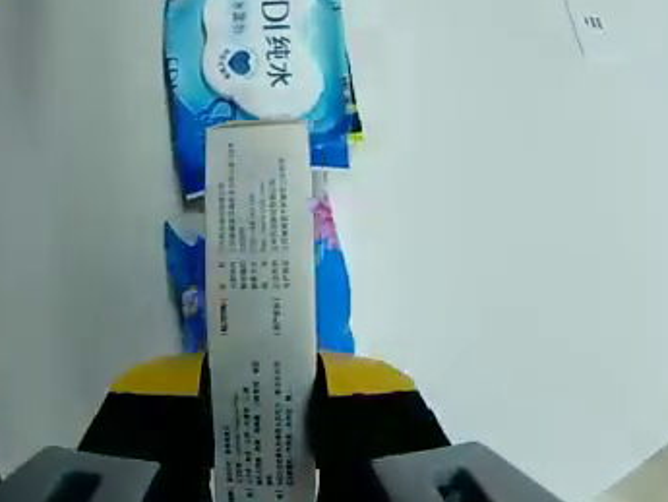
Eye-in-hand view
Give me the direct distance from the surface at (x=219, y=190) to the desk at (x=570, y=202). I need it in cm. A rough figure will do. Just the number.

30

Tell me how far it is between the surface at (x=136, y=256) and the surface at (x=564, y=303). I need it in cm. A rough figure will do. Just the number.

33

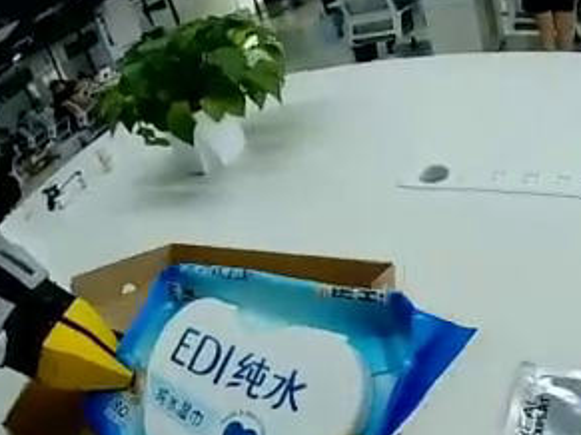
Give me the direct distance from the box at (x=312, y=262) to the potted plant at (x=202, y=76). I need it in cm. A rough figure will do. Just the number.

45

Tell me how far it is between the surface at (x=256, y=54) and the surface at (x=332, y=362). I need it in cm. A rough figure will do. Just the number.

71

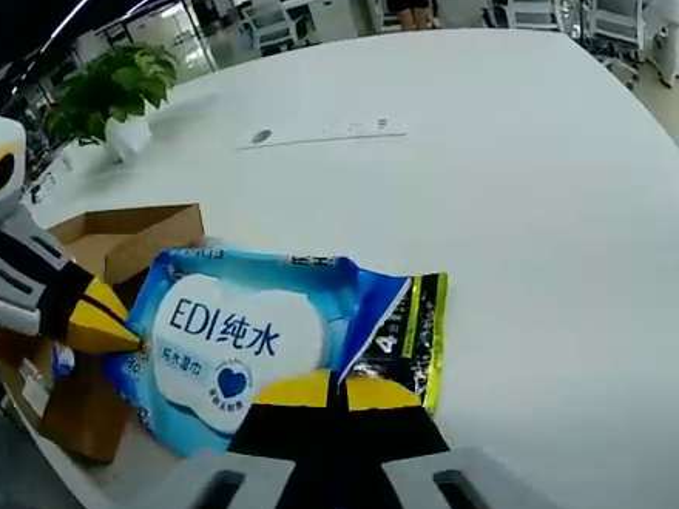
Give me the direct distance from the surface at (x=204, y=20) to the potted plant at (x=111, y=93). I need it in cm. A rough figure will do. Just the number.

587

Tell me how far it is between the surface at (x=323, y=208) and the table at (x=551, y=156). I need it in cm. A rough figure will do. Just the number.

29

